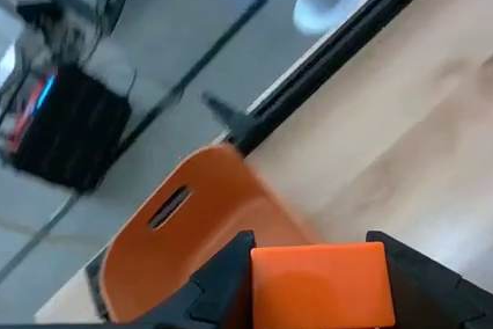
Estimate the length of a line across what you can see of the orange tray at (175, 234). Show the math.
Actual span ≈ 13.9 cm
Edges: (103, 260), (267, 190)
Span in the image = √((267 - 103)² + (260 - 190)²) = 178 px
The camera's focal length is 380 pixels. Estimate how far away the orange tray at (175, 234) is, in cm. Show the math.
Distance = focal length · actual span / span in the image = 380 · 13.9 / 178 = 29.7 cm
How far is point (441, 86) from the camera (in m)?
0.29
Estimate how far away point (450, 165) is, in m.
0.27
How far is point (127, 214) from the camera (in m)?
1.68
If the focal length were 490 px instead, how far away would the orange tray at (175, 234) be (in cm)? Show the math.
Distance = focal length · actual span / span in the image = 490 · 13.9 / 178 = 38.3 cm
